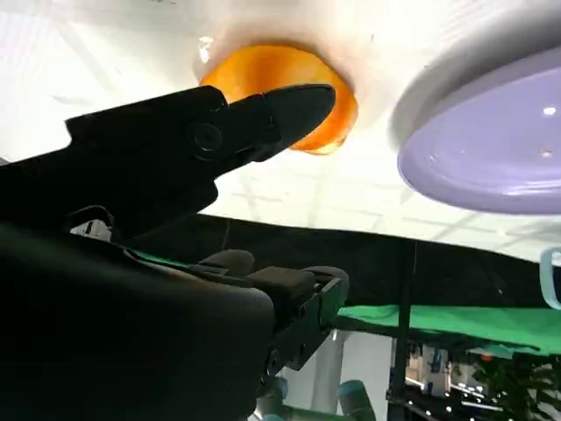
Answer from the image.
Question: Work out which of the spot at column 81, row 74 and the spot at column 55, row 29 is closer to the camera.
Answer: the spot at column 55, row 29

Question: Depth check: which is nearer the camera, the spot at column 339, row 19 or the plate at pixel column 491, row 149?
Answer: the spot at column 339, row 19

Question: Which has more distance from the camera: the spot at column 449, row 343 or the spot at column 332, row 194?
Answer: the spot at column 449, row 343

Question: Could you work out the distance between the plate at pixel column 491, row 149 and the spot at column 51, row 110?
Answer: 0.361 m

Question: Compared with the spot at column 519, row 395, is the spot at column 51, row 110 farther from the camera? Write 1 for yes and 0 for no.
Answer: 0

